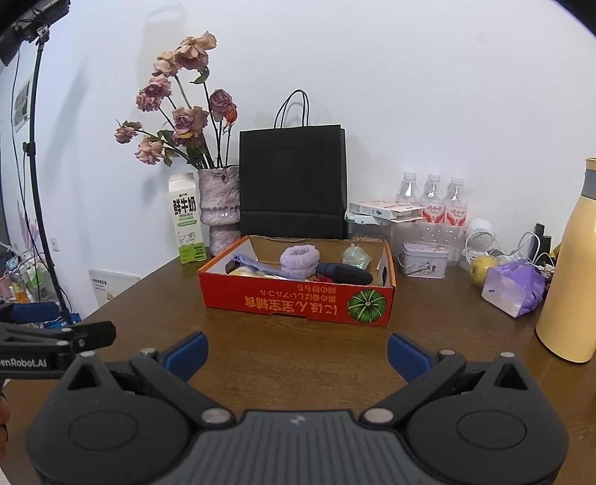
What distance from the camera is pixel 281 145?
588 millimetres

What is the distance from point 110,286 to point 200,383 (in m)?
1.091

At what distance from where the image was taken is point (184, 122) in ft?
1.662

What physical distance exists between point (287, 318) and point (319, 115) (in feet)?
1.692

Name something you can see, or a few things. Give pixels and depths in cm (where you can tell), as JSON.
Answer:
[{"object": "tall cream flask", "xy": [572, 284]}, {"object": "pear", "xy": [482, 269], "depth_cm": 49.6}, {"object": "tin", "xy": [425, 259], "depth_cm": 56.9}, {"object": "purple pouch", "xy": [512, 285], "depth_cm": 40.4}]

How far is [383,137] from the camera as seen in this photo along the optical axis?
2.026ft

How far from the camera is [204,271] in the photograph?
1.565 feet

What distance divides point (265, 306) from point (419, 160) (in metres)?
0.516

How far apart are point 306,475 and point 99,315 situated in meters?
0.588

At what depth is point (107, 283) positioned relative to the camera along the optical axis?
1.087 metres

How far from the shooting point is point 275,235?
0.666 meters

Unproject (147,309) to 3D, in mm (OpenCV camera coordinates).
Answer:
(-299, 79, 485)

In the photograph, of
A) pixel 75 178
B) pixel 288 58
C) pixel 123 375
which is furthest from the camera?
pixel 75 178

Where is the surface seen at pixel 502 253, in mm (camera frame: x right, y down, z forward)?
(520, -41, 570)

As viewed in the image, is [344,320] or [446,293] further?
[446,293]

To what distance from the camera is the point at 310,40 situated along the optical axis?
55.2 cm

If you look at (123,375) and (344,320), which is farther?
(344,320)

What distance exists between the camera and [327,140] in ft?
1.798
